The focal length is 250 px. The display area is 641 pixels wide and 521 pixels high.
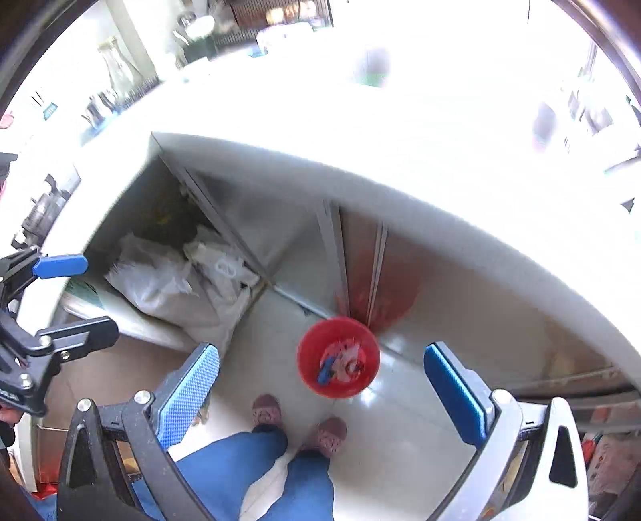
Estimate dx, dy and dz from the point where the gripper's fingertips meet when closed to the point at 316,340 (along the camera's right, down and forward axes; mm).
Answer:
(-19, 153, 544)

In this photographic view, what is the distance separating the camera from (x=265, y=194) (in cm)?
27.4

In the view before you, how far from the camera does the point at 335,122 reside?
6.05 inches

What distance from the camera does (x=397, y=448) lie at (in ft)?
2.130

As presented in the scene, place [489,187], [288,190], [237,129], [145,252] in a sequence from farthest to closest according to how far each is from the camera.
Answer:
[145,252], [288,190], [237,129], [489,187]

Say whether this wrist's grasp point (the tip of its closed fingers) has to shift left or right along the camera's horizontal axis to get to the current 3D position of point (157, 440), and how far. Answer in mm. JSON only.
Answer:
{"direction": "left", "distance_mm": 50}

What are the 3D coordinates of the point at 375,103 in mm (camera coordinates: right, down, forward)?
(42, -138, 162)

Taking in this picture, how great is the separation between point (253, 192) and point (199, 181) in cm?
15.9

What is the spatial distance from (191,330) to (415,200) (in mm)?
785

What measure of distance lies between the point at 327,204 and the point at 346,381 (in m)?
0.638

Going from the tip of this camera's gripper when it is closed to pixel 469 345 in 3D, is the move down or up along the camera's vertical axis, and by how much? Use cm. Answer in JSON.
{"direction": "down", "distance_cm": 9.0}

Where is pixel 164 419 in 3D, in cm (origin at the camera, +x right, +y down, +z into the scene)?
(-5.2, 4.9, 5.8)

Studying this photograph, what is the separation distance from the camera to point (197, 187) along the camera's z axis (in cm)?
38.6

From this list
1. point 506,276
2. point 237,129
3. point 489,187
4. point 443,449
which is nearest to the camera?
point 489,187

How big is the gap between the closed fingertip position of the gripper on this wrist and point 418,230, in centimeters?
10.4

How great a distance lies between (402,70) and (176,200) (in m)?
0.647

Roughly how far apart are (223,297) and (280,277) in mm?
229

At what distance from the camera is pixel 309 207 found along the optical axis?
10.01 inches

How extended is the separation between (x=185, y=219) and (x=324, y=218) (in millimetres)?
558

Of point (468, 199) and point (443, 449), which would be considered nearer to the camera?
point (468, 199)

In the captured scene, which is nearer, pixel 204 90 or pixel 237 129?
pixel 237 129

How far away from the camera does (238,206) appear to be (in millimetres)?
368

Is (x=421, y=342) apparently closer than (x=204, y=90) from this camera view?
No

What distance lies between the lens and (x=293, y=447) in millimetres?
693

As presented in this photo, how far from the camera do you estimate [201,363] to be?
0.302 feet

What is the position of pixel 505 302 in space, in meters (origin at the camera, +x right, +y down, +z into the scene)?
(0.187, 0.030, 0.200)

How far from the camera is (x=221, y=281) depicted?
0.726 meters
